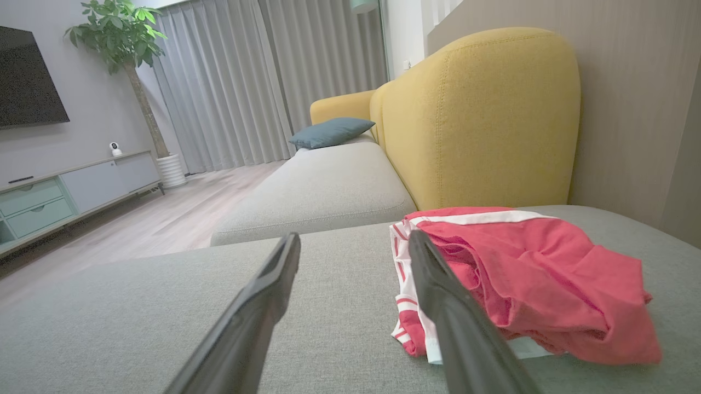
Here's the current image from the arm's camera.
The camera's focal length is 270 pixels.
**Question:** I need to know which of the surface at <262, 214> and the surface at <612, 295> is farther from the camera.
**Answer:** That would be the surface at <262, 214>.

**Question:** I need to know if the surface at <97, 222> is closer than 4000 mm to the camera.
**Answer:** yes

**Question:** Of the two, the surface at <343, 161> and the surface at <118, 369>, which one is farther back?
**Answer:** The surface at <343, 161> sits farther back.

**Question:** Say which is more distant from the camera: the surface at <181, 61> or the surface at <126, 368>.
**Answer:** Looks like the surface at <181, 61>.

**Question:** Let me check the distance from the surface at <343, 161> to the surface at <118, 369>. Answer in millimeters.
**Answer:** Estimated: 954 mm.

